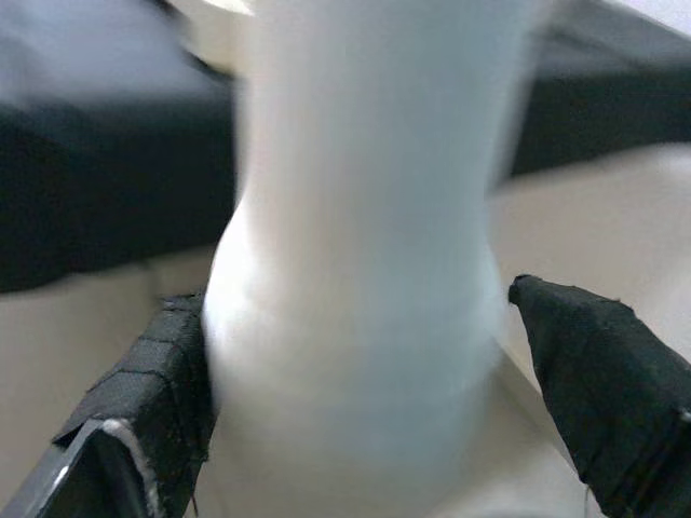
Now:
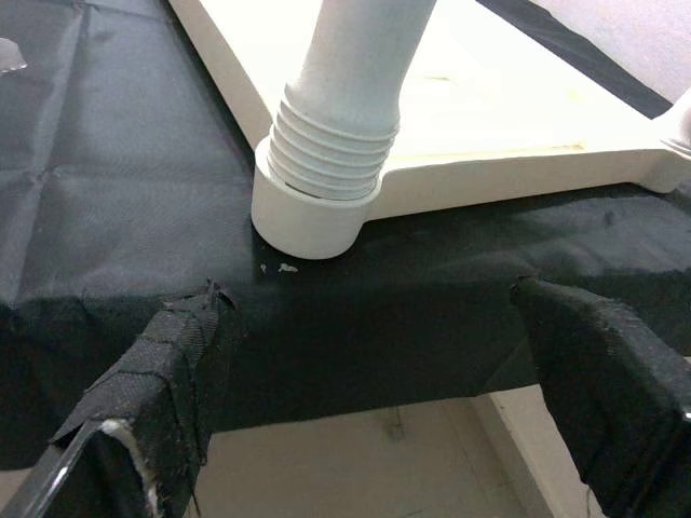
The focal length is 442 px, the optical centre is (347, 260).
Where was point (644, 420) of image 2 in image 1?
on the gripper
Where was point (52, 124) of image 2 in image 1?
out of view
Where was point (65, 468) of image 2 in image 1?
on the gripper
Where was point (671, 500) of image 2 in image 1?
on the gripper
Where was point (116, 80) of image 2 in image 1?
out of view
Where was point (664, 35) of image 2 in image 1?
out of view
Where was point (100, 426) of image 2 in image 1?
on the gripper
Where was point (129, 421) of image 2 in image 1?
on the gripper
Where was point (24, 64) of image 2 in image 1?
out of view
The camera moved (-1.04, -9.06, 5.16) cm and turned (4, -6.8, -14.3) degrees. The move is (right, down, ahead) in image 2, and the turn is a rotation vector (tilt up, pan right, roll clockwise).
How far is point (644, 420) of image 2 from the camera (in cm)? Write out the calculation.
In image 1: it moves with the camera, so can't triangulate
Depth by eye ≈ 6.3 cm
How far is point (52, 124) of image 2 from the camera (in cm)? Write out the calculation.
In image 1: out of view, so can't triangulate
Depth by eye ≈ 19.4 cm
